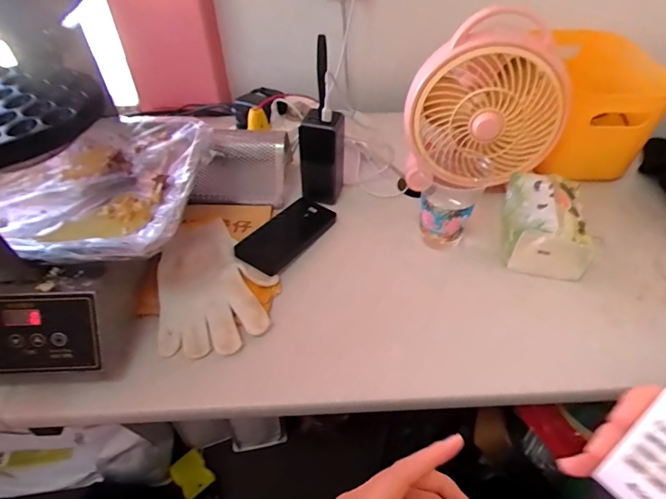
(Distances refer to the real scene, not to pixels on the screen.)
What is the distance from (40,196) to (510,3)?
1.070 meters

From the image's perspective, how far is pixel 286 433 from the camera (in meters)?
0.793

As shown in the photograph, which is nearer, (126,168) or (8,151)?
(8,151)

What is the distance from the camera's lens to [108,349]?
443mm

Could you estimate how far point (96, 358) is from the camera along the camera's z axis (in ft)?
1.366

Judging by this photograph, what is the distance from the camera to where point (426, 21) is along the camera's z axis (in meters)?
0.947

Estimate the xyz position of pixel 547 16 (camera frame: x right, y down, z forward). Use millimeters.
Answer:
(533, -580, 1073)

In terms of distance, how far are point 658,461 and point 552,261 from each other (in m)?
0.340

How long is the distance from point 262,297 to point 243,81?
63.7cm

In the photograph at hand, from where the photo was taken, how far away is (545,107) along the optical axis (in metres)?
0.557

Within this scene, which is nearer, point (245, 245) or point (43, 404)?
point (43, 404)

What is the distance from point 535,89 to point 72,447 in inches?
35.32

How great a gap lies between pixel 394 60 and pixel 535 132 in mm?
464

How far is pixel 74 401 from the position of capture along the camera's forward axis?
1.405 feet

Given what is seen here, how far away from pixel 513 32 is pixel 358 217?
0.302 metres

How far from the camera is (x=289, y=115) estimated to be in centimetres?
75.8

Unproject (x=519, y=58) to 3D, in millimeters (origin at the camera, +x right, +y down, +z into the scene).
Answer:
(229, -235, 529)

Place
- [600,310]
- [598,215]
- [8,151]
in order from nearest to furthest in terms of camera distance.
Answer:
1. [8,151]
2. [600,310]
3. [598,215]

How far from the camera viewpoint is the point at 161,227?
43.8cm

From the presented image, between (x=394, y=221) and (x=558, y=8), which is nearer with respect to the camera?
(x=394, y=221)

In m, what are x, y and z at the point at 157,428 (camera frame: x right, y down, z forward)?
(-0.250, 0.255, 0.613)

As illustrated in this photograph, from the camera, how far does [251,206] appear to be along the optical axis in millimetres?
640

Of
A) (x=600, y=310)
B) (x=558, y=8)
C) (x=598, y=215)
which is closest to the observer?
(x=600, y=310)
